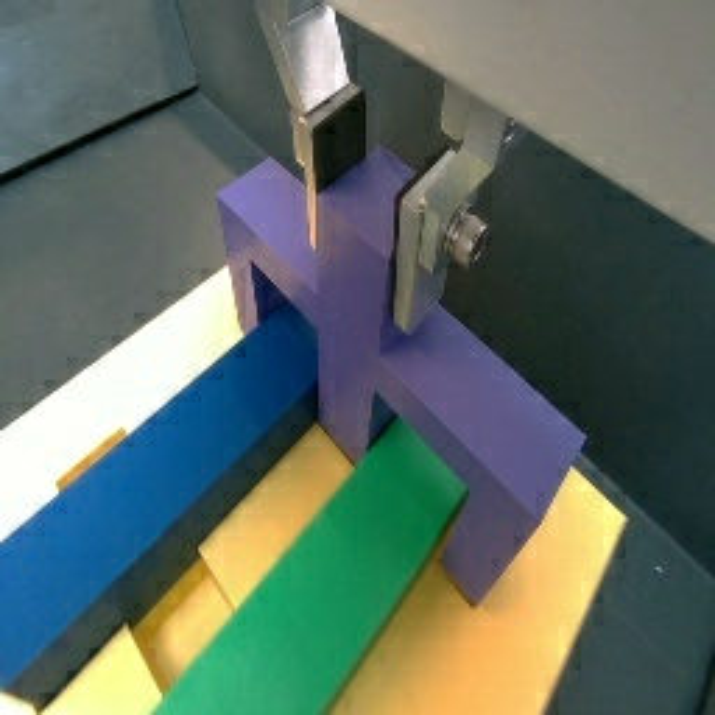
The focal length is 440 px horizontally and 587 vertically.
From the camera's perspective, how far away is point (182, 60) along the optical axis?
0.441m

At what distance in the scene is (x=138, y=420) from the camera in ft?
0.694

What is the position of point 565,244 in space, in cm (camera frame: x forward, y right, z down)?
(26.0, 12.9, -5.1)

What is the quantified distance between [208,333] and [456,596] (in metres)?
0.160

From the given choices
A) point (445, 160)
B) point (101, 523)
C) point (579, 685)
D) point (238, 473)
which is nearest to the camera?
point (445, 160)

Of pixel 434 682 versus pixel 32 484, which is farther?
pixel 32 484

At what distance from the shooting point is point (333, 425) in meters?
0.201

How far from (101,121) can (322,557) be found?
1.290 feet

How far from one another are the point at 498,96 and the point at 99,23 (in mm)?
465

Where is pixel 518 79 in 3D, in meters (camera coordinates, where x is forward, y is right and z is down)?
(0.068, 0.027, -0.033)

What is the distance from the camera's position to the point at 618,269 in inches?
9.62

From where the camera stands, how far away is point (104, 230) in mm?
348

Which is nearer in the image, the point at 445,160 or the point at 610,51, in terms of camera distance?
the point at 610,51

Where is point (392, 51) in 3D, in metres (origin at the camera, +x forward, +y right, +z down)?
(0.289, 0.029, -0.153)

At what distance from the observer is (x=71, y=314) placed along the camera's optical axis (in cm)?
30.5

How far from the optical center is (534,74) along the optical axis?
0.216 feet

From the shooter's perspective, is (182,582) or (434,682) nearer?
(434,682)

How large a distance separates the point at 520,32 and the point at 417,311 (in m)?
0.072

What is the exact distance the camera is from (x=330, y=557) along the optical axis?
162 mm

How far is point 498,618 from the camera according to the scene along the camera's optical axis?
0.596ft

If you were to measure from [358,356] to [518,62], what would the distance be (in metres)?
0.097

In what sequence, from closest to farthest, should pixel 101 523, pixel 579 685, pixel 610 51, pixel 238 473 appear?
pixel 610 51 → pixel 101 523 → pixel 238 473 → pixel 579 685

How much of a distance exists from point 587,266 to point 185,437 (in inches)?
9.07
